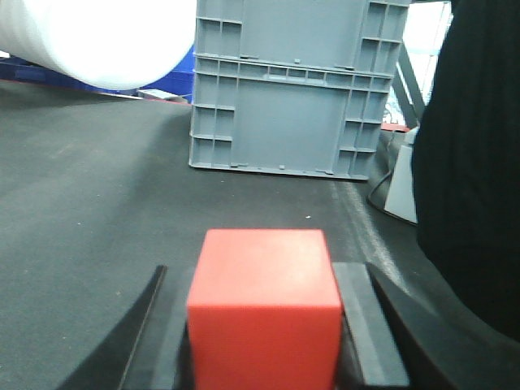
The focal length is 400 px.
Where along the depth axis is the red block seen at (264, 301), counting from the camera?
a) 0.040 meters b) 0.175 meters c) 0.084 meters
c) 0.084 meters
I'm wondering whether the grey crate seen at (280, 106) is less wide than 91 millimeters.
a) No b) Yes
a) No
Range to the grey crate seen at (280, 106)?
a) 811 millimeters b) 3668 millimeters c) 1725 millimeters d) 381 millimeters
a) 811 millimeters
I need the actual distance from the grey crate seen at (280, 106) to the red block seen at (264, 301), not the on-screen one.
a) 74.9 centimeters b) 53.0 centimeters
a) 74.9 centimeters
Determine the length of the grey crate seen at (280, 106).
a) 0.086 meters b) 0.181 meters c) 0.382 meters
c) 0.382 meters
